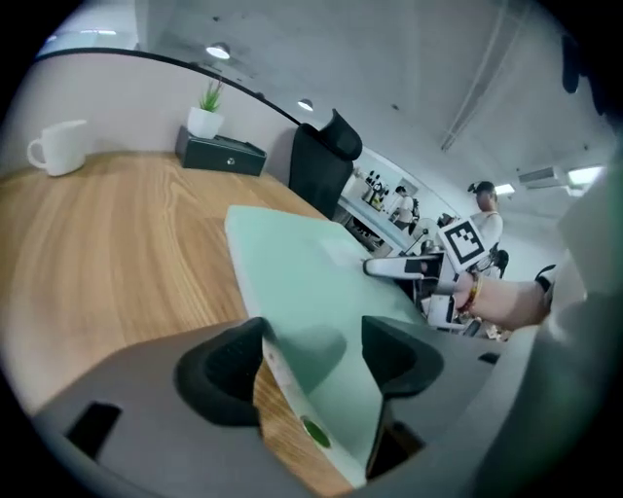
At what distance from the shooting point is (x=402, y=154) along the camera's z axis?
139.21 inches

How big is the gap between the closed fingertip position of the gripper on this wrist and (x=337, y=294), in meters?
0.020

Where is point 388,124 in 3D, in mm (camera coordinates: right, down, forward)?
(2261, -3547, 3285)

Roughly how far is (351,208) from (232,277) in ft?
3.551

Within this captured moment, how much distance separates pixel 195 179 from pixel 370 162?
5596 millimetres

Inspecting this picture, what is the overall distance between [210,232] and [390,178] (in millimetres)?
5586

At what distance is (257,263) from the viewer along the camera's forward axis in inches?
4.33

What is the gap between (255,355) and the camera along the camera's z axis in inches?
2.59

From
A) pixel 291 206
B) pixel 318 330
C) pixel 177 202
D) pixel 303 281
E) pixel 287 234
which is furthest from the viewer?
pixel 291 206

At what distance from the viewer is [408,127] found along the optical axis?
3.074 metres

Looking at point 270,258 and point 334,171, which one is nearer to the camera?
point 270,258

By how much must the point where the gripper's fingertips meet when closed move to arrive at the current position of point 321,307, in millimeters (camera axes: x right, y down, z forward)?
(-1, -7, -7)

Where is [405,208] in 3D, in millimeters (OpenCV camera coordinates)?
(1830, -723, 2544)

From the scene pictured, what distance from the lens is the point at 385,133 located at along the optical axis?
3.471m

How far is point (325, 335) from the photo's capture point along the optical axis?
0.091 metres

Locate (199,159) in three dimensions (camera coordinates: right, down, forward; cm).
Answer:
(-26.8, -20.6, 26.8)

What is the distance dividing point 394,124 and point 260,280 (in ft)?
17.424

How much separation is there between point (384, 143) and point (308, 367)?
207.05 inches

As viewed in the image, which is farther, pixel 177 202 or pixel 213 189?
pixel 213 189

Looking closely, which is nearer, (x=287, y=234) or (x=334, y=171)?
(x=287, y=234)

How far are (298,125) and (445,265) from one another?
71.0 centimetres

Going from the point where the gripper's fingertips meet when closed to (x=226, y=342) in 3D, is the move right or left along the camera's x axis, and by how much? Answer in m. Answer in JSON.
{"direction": "left", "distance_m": 0.042}

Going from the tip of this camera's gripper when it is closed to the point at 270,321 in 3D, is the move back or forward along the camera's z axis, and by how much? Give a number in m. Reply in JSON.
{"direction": "back", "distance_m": 0.028}

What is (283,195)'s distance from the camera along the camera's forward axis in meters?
0.422

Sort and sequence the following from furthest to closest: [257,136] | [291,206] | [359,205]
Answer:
1. [359,205]
2. [257,136]
3. [291,206]

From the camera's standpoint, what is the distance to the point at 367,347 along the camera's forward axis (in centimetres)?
7.5

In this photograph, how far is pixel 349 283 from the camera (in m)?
0.133
